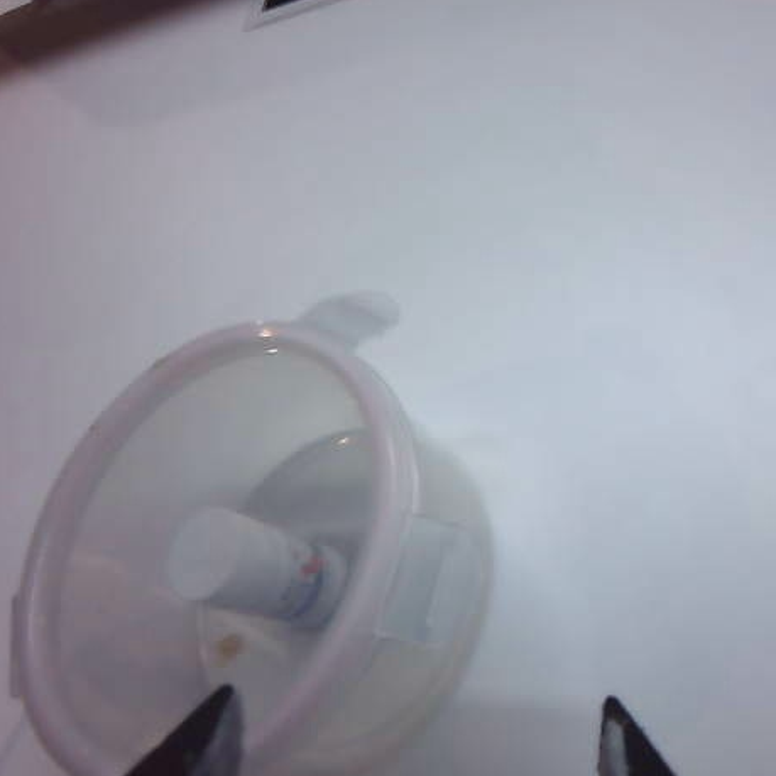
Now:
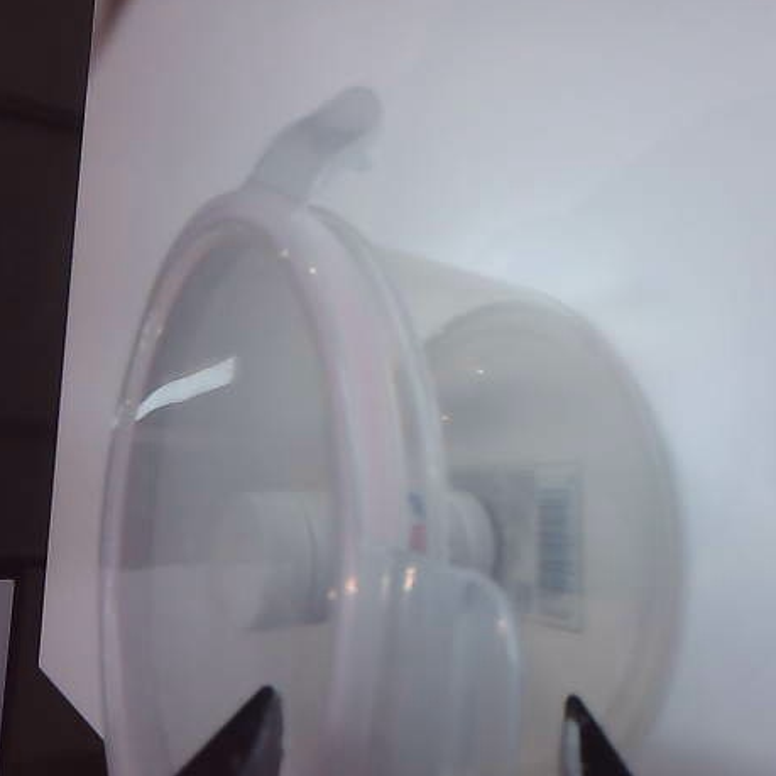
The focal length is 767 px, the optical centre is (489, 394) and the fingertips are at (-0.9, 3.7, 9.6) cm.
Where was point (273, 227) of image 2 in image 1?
[333, 355]
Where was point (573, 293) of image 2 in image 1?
[444, 429]
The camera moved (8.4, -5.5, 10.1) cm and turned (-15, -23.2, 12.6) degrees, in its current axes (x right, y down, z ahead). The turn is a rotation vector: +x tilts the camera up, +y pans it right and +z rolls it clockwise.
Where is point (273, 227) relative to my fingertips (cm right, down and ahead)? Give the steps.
In image 1: (333, 355)
Lens distortion: small
Corrected for the turn = (333, 355) rotated by (15, 23.2, -12.6) degrees = (619, 147)
Disparity in x = 619 - 273 = 346 px
Pixels from centre = 619 - 489 = 130 px
Depth = (focal length · move right - pixels from centre · move ahead) / disparity = (767 · 8.4 - 130 · 10.1) / 346 = (6442.8 - 1313) / 346 = 5129.8 / 346 = 14.8 cm
Right of the camera = (x - centre x) · depth / focal length = (273 - 489) · 14.8 / 767 = -4.2 cm
Down from the camera = (y - centre y) · depth / focal length = (227 - 394) · 14.8 / 767 = -3.2 cm
Offset = (right, down, depth) - fingertips = (-4.2, -3.2, 14.8) - (-0.9, 3.7, 9.6) = (-3.3, -6.9, 5.2) cm
Would closing now pinch that exact spot? no
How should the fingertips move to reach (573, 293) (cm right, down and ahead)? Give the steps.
In image 1: (444, 429)
Lens distortion: small
Corrected for the turn = (444, 429) rotated by (15, 23.2, -12.6) degrees = (754, 193)
Disparity in x = 754 - 573 = 181 px
Pixels from centre = 754 - 489 = 265 px
Depth = (focal length · move right - pixels from centre · move ahead) / disparity = (767 · 8.4 - 265 · 10.1) / 181 = (6442.8 - 2676.5) / 181 = 3766.3 / 181 = 20.8 cm
Right of the camera = (x - centre x) · depth / focal length = (573 - 489) · 20.8 / 767 = 2.3 cm
Down from the camera = (y - centre y) · depth / focal length = (293 - 394) · 20.8 / 767 = -2.7 cm
Offset = (right, down, depth) - fingertips = (2.3, -2.7, 20.8) - (-0.9, 3.7, 9.6) = (3.2, -6.4, 11.2) cm
Would closing now pinch that exact spot? no
